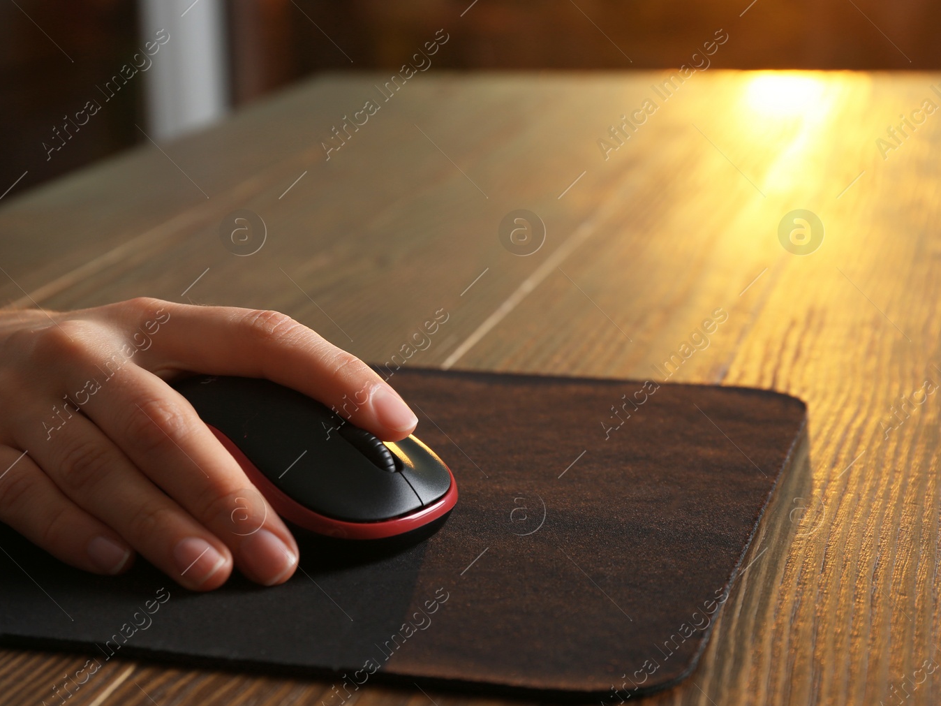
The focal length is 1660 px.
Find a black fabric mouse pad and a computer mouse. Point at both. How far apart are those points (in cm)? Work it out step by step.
Black fabric mouse pad: pixel (453, 605), depth ≈ 43.6 cm
Computer mouse: pixel (324, 463), depth ≈ 46.1 cm
Gap across the image ≈ 5.0 cm
Depth gap = 46.1 - 43.6 = 2.5 cm
Straight-line distance = sqrt(gap across the image^2 + depth gap^2) = sqrt(5.0^2 + 2.5^2) = 5.6 cm
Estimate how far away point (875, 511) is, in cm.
48.3
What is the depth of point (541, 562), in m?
0.46
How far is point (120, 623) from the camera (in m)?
0.43
